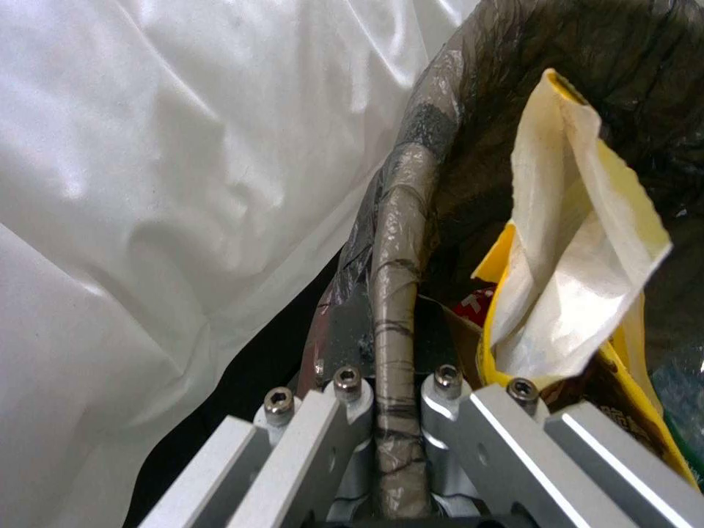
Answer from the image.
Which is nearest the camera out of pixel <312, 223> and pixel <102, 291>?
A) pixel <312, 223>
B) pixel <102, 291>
B)
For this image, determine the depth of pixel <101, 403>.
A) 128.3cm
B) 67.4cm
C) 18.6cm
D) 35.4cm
C)
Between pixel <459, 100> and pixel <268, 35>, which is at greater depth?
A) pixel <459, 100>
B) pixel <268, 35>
B)
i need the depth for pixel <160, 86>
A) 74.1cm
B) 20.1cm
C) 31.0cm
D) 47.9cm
B)
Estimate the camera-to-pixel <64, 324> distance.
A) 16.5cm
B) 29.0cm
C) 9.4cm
A)
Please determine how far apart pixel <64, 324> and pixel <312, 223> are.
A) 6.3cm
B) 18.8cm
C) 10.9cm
B)
